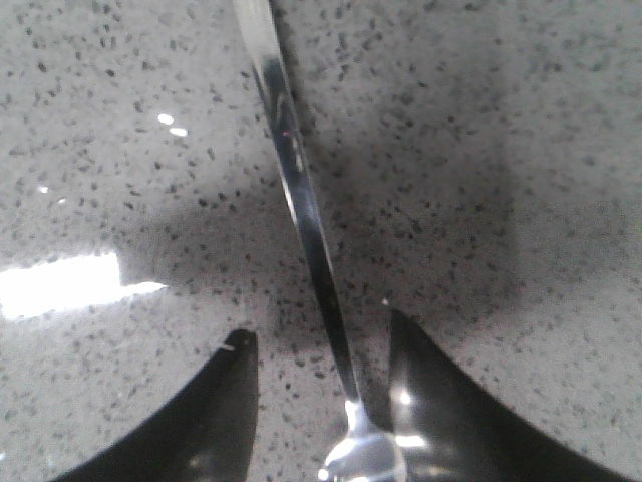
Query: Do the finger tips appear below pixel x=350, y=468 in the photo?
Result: no
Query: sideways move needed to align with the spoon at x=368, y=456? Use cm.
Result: 1.3 centimetres to the right
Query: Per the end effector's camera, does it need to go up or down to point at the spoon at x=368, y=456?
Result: down
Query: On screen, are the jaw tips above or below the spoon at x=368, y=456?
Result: above
